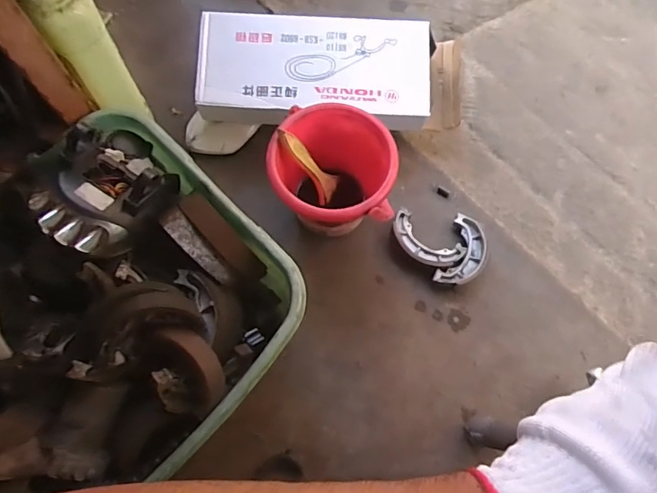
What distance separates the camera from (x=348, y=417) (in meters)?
0.587

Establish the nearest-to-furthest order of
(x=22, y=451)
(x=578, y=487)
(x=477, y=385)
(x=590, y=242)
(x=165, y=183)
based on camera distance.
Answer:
(x=578, y=487) → (x=22, y=451) → (x=165, y=183) → (x=477, y=385) → (x=590, y=242)

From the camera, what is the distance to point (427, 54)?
2.220ft

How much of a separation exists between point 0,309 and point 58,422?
0.438 ft

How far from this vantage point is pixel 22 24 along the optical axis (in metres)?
0.437

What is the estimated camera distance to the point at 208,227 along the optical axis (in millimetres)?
509

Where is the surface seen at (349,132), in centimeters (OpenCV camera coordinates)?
(2.6, -14.2, 59.9)

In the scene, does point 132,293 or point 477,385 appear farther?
point 477,385

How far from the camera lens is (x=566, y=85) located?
843 mm

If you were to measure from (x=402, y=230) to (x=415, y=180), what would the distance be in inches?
3.76

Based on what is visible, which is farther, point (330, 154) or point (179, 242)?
point (330, 154)

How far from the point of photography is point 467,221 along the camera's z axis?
66.4 centimetres

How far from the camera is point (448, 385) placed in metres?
0.603

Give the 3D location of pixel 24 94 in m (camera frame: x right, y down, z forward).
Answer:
(-0.368, -0.184, 0.595)

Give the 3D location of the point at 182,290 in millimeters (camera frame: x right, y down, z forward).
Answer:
(-152, 46, 509)

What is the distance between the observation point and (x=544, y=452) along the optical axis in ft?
0.752

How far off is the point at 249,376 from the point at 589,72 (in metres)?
0.806

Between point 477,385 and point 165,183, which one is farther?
point 477,385

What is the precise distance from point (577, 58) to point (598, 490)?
88.3 centimetres

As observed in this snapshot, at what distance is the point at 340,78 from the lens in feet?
2.176

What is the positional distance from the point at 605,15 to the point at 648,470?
1.054 meters

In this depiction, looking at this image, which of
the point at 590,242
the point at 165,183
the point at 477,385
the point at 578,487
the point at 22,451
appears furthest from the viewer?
the point at 590,242

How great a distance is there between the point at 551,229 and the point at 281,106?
0.427 metres
